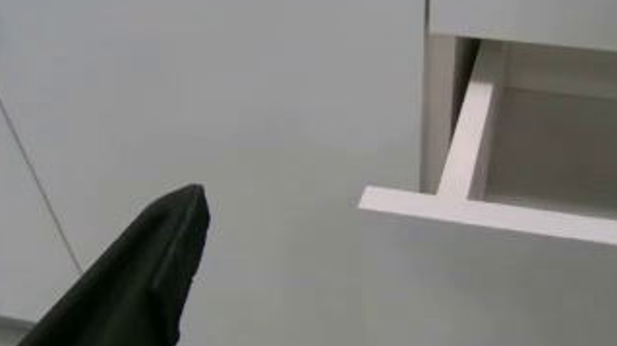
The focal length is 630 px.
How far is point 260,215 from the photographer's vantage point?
59.1 centimetres

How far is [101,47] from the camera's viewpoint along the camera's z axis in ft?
1.79

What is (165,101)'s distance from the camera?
0.55 meters

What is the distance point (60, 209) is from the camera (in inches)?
26.72

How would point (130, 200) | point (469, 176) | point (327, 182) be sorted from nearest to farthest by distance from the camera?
point (469, 176) < point (327, 182) < point (130, 200)

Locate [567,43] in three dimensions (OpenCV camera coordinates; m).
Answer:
(0.172, -0.087, 0.414)

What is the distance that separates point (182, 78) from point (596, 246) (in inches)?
14.33

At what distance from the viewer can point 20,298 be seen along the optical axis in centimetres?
79.6

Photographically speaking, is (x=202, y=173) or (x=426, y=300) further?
(x=202, y=173)

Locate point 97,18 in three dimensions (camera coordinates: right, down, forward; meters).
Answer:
(-0.158, -0.116, 0.531)

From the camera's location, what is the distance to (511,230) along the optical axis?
0.928ft

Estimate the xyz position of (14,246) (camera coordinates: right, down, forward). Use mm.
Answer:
(-315, 83, 739)

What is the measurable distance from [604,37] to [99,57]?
38.7 centimetres

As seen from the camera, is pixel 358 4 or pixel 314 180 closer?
pixel 358 4

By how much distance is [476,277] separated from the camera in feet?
1.00

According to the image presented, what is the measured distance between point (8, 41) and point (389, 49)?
32.1 cm

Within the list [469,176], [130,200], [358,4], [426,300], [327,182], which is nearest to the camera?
[426,300]

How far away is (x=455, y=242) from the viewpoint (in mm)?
297

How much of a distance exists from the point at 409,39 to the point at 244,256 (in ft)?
0.92

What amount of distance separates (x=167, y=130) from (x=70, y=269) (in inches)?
10.04

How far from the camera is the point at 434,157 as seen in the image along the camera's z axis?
0.50m

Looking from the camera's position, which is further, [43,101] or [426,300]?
[43,101]

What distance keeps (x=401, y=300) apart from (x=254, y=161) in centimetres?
25.8
